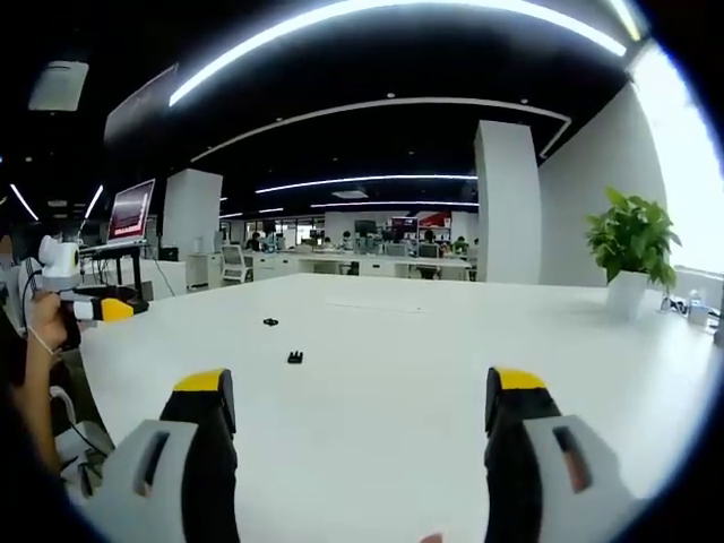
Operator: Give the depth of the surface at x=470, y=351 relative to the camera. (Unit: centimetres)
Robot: 35.9 cm
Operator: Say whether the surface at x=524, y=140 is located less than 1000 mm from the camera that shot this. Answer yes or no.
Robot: no
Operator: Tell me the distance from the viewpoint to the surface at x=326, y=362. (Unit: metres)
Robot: 0.328 m
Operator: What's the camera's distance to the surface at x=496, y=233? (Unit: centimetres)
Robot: 248.3 cm
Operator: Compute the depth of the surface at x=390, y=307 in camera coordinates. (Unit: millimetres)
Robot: 629 mm
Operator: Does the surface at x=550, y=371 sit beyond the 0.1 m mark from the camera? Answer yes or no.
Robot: yes
